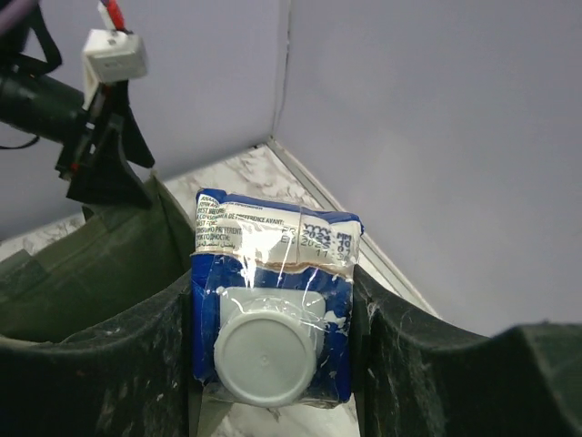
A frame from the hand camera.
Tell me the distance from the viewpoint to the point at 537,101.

Close to 41.9 cm.

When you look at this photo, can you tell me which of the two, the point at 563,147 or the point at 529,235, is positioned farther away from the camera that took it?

That would be the point at 529,235.

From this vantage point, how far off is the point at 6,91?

Roughly 29.9 cm.

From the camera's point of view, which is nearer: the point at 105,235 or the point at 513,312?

The closer one is the point at 105,235.

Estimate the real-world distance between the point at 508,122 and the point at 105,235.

The distance is about 51.6 cm.

